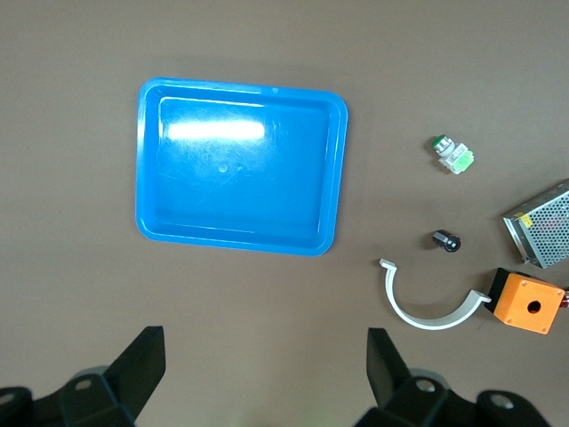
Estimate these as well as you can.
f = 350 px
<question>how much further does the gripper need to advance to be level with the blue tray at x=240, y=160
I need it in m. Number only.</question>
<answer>0.427</answer>
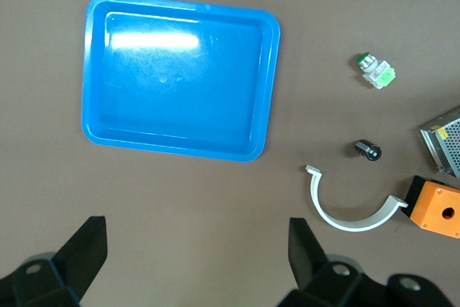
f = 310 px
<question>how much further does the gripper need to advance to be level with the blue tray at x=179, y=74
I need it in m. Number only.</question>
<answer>0.411</answer>
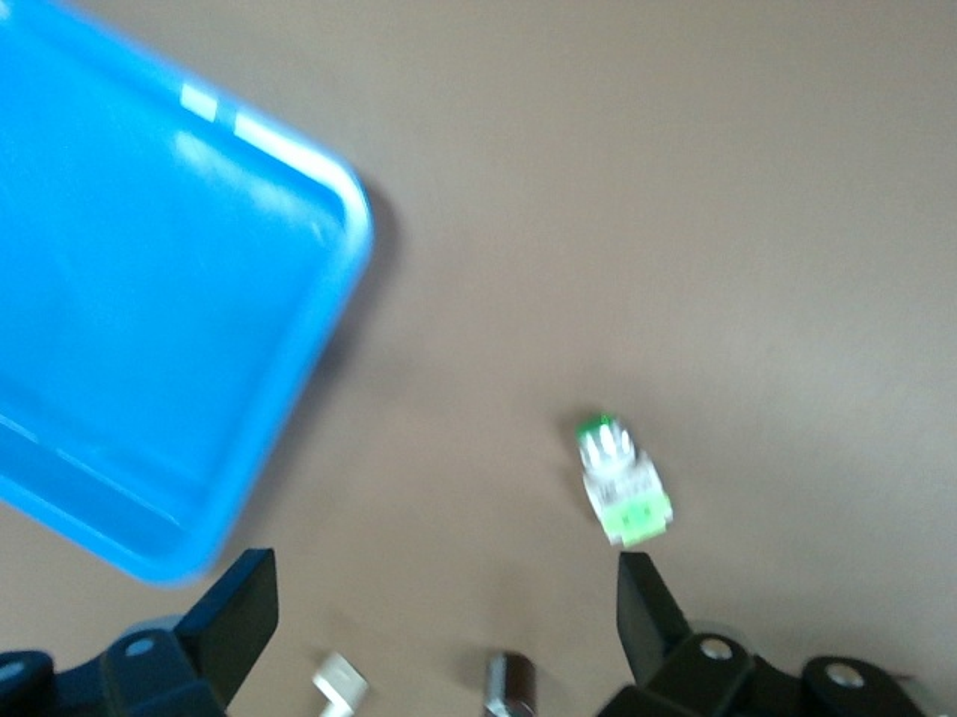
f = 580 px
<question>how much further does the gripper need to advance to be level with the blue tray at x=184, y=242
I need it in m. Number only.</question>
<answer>0.178</answer>
